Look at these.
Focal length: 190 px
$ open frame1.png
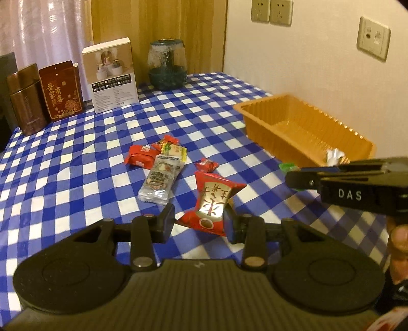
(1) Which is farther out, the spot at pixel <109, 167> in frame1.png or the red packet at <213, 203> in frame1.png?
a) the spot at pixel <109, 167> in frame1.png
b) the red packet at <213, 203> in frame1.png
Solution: a) the spot at pixel <109, 167> in frame1.png
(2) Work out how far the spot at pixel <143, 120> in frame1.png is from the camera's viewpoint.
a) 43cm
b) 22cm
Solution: a) 43cm
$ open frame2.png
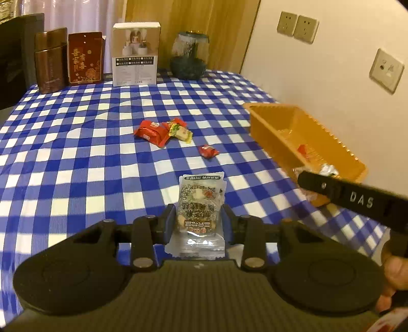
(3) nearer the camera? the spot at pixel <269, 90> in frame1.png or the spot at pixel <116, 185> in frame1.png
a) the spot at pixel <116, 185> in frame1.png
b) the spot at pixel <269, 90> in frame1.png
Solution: a) the spot at pixel <116, 185> in frame1.png
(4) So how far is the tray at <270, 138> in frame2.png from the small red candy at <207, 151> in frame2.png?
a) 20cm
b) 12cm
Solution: b) 12cm
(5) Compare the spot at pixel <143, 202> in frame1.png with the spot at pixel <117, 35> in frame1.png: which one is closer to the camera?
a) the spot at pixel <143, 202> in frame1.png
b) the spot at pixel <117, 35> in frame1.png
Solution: a) the spot at pixel <143, 202> in frame1.png
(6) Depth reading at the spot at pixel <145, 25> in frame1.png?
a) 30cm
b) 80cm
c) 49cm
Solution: c) 49cm
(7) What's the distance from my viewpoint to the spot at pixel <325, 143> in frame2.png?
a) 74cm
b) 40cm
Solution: b) 40cm
